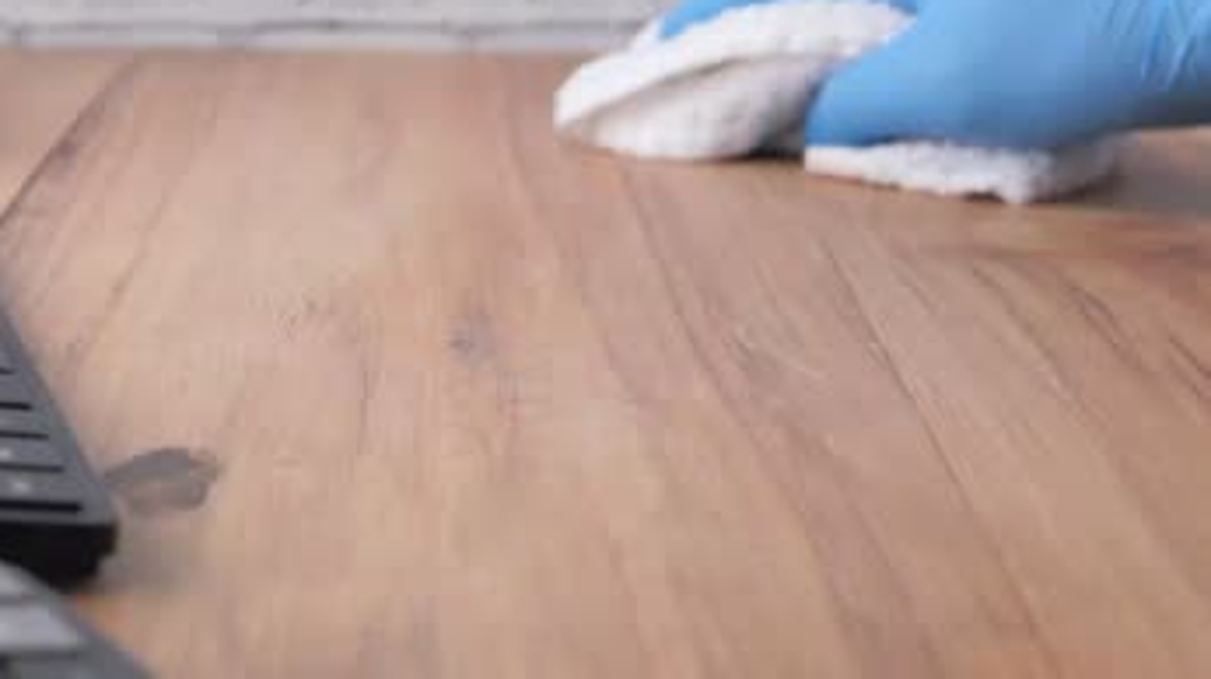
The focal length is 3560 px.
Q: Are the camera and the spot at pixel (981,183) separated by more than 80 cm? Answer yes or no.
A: yes
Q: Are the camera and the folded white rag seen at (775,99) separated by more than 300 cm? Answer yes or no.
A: no
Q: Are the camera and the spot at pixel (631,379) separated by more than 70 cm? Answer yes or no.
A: yes
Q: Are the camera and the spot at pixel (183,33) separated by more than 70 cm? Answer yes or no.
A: yes
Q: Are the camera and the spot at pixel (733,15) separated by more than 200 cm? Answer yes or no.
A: no
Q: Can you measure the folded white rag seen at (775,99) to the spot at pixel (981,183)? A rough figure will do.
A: Close to 3 in.
